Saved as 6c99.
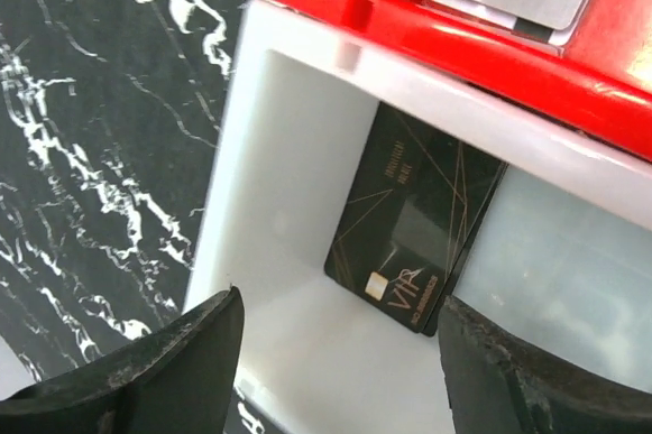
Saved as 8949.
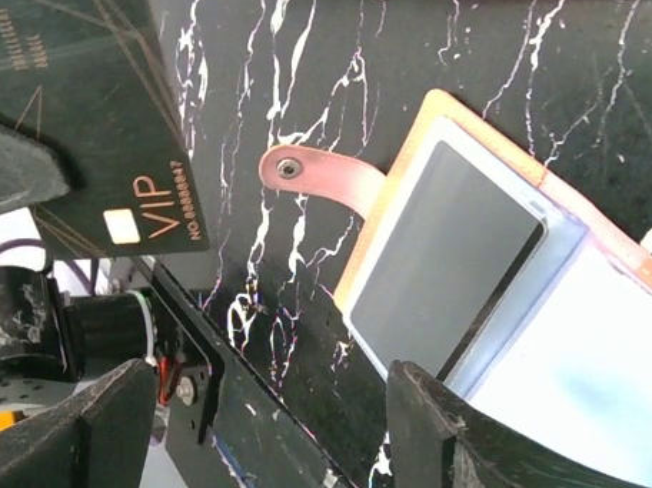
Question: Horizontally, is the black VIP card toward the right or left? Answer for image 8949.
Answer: Left.

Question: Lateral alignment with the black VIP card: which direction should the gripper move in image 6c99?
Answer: Right.

